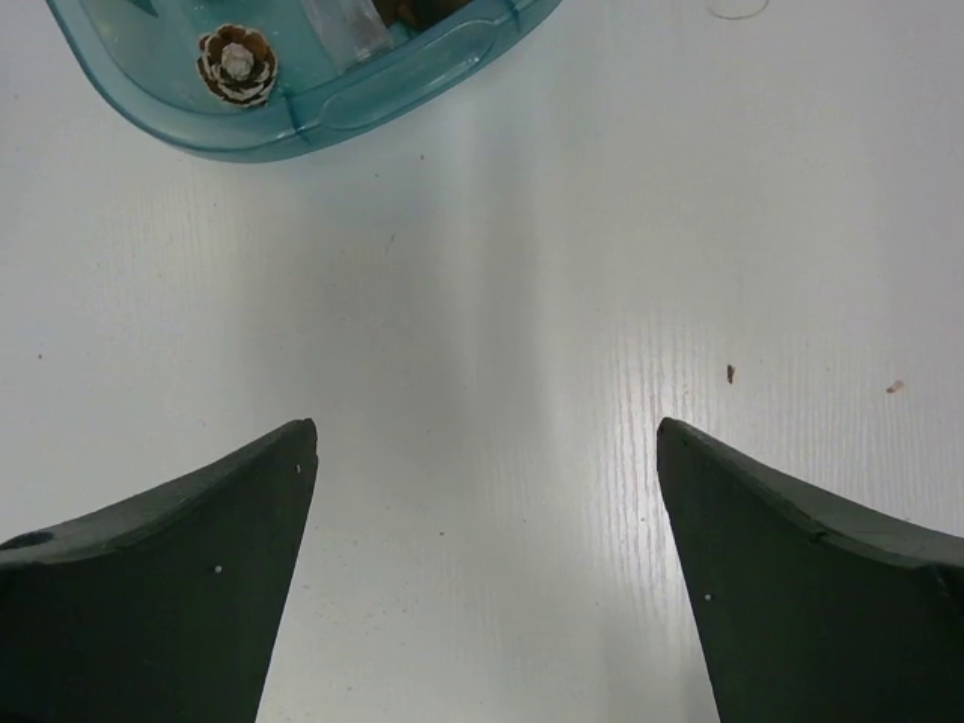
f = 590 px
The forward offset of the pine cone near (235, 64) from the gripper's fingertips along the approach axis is 234 millimetres.
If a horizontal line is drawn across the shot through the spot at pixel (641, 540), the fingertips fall above it.
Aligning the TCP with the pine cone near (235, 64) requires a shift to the left.
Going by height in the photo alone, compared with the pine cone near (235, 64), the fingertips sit lower.
